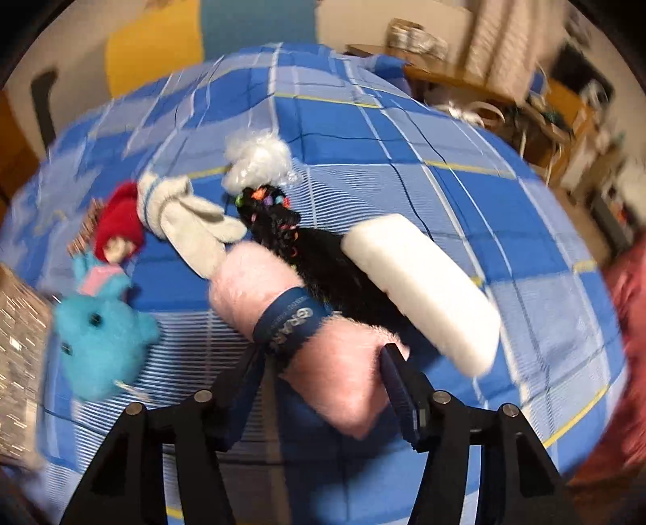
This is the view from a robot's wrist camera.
Tell me the distance from the viewpoint to the red-haired doll seen at (119, 230).
Answer: 16.2 cm.
Out of the spot at (246, 308) and the white fluffy ball seen at (259, 158), which one is the farther away?
Answer: The white fluffy ball seen at (259, 158).
The white foam block seen at (424, 291): more than 4 cm from the lens or not?
Answer: Yes.
How much distance lies between the white fluffy ball seen at (259, 158) and the red-haired doll seen at (119, 230), point to point?
Answer: 14.2 cm.
hey which is further back, the pink fluffy roll seen at (335, 384) or the spot at (284, 84)
Answer: The spot at (284, 84).
What is the distance between the white foam block seen at (424, 291) and the pink fluffy roll seen at (335, 384), measured point to point?
Answer: 5.7 cm.
How far is the spot at (246, 308) away from the spot at (284, 84)?
Answer: 36.9 cm.
